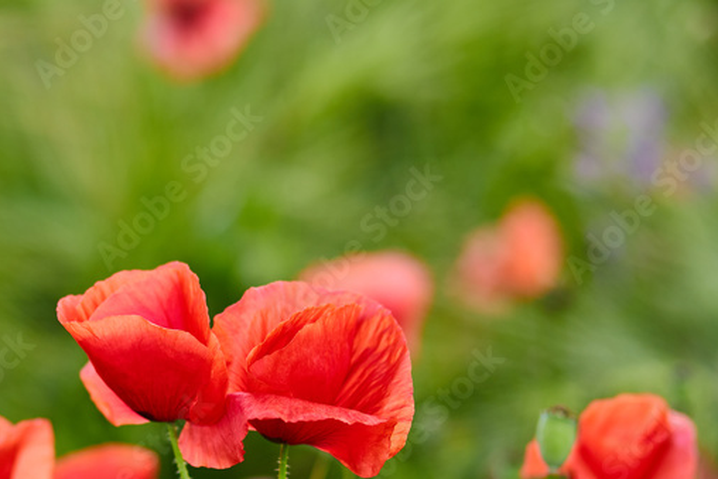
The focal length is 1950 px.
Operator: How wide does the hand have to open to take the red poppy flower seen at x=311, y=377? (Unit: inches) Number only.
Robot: 2.0
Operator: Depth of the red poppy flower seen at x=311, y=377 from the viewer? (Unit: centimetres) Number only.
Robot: 53.9
